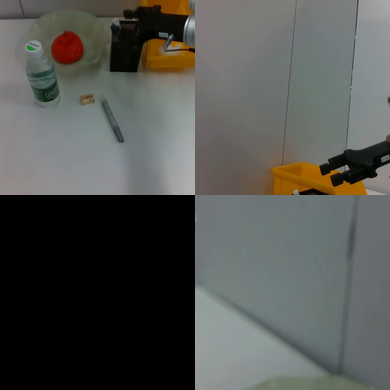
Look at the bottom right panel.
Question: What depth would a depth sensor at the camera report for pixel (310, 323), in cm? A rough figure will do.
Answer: 59 centimetres

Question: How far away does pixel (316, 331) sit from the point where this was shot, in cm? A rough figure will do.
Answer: 59 centimetres

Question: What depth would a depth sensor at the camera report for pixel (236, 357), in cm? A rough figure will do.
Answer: 59 centimetres

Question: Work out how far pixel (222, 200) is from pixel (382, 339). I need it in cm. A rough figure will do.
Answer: 37 centimetres

